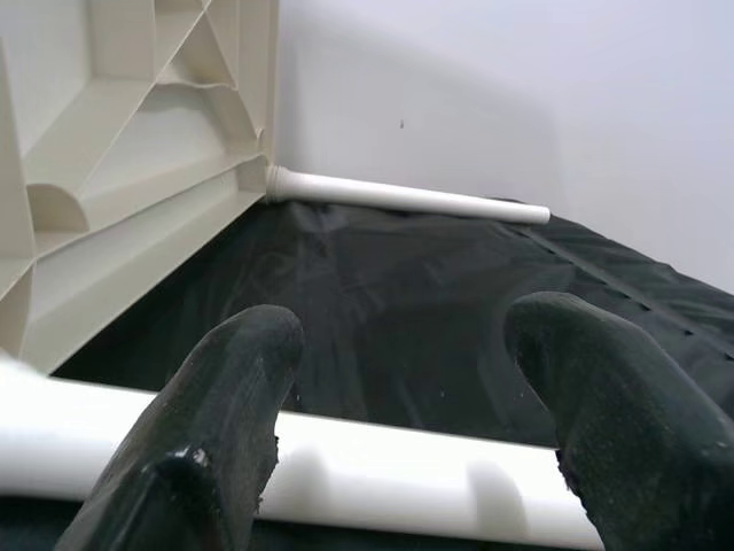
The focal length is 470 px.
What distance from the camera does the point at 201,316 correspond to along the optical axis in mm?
282

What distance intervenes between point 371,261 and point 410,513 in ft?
0.883

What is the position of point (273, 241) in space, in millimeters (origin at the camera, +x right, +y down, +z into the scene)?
(-88, -22, 443)

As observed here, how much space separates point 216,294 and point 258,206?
29.6 centimetres

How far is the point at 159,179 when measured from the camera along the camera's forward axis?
1.145 feet

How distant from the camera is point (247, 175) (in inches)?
23.06

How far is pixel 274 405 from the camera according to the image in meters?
0.084

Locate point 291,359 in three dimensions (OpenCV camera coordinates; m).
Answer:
(-0.015, 0.019, 0.094)

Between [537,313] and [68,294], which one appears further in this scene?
[68,294]

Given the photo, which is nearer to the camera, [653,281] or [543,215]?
[653,281]

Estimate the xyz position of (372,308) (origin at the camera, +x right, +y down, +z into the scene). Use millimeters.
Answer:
(4, 29, 315)

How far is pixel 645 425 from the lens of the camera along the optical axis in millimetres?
61

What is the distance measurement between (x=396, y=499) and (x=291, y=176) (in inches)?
20.87

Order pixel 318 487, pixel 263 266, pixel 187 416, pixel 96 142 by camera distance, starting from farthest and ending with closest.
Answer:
1. pixel 263 266
2. pixel 96 142
3. pixel 318 487
4. pixel 187 416

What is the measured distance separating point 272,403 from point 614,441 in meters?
0.055

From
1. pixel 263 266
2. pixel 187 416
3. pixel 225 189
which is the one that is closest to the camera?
pixel 187 416

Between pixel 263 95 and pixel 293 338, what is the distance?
20.33 inches

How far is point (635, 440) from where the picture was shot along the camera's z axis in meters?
0.062

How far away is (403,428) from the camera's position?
20.0cm

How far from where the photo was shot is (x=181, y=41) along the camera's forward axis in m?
0.297

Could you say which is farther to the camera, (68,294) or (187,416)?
(68,294)

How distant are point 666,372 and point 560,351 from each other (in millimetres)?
20

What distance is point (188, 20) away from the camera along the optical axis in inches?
12.20
